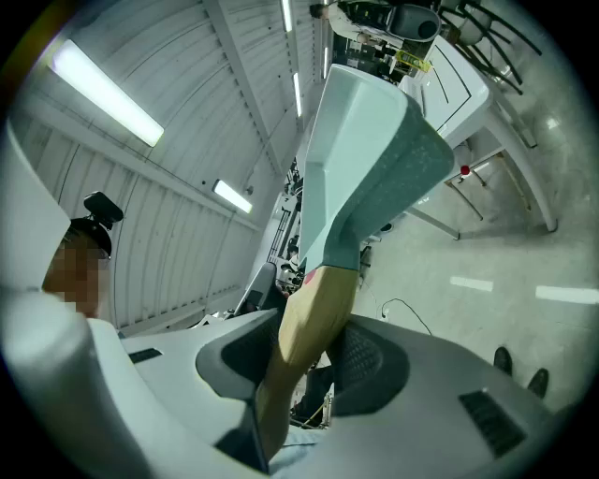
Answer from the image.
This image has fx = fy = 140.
[INFO] camera range to the point at (388, 283): 1.70 metres
[INFO] farther object (the point at (210, 194) | the point at (211, 289)): the point at (211, 289)
[INFO] nearer the camera, the point at (228, 239) or the point at (193, 152): the point at (193, 152)
[INFO] the point at (380, 241) depth value: 2.38 metres
[INFO] distance camera to the point at (224, 210): 2.48 metres
[INFO] range the point at (224, 210) to the point at (388, 283): 3.00 metres
